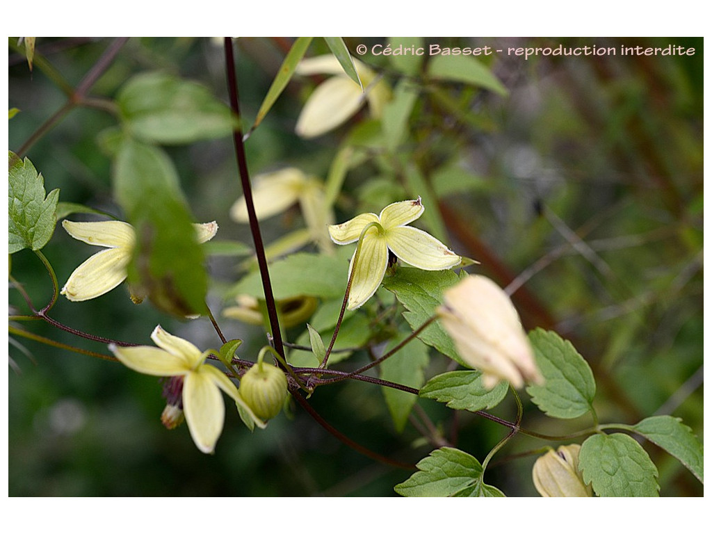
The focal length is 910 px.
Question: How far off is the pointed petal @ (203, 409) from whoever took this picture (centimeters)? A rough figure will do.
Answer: 27

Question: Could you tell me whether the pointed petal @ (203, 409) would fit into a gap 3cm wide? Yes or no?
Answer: yes

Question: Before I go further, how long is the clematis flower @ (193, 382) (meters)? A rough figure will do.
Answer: 0.05

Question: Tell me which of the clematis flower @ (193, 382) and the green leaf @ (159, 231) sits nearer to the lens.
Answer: green leaf

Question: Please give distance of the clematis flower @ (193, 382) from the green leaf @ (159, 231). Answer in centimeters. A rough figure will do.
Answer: 6

